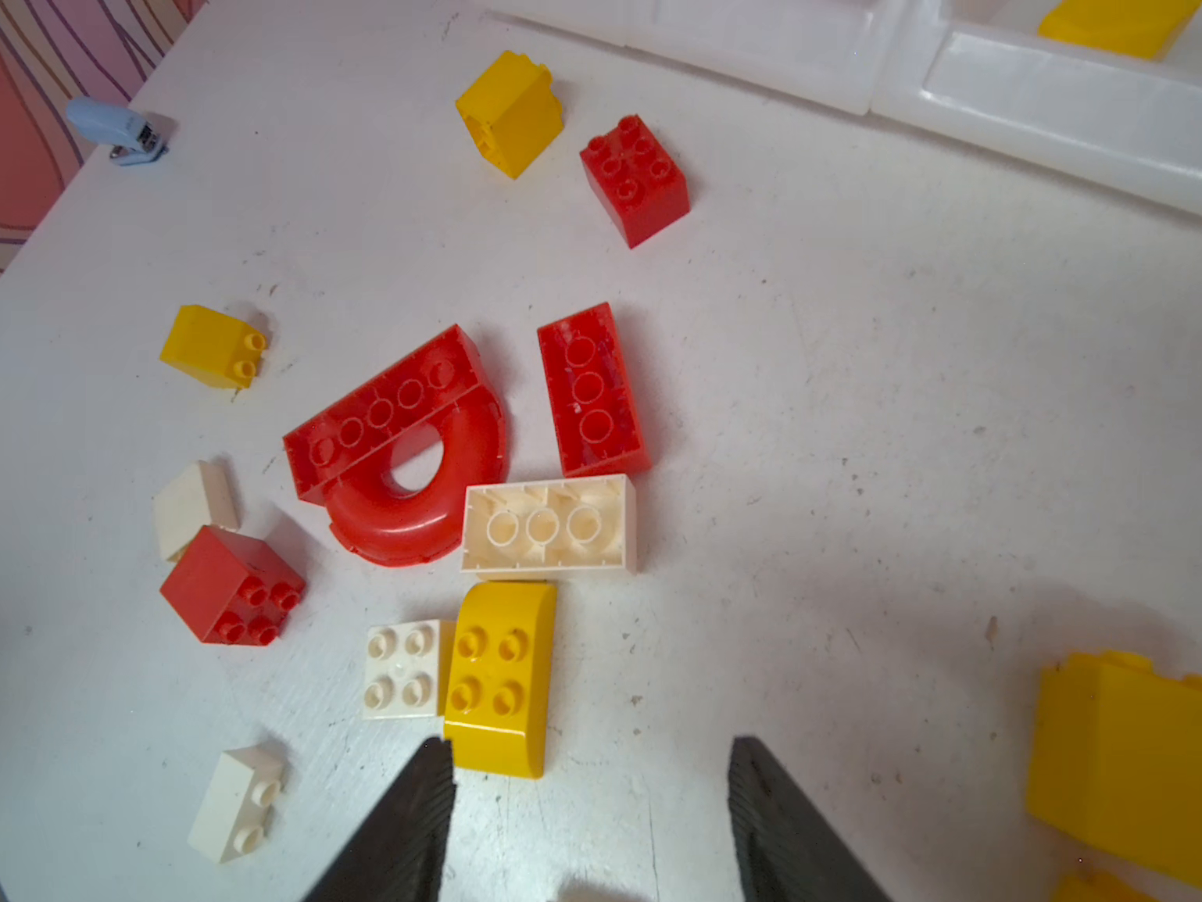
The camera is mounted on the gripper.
I'm curious how wide the yellow brick seen at (505, 623) is. -> 0.036 m
